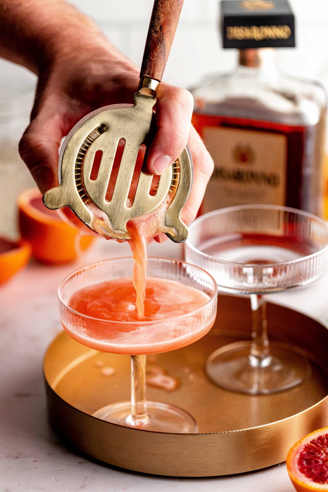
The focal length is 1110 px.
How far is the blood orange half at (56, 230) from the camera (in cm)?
84.7
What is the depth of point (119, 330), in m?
0.636
